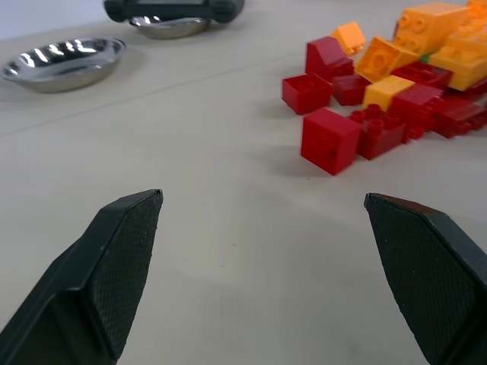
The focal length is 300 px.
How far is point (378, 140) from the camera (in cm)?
19.6
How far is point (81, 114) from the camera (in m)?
0.302
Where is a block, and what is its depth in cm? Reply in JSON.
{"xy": [330, 134], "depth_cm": 18.4}
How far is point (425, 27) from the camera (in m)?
0.244
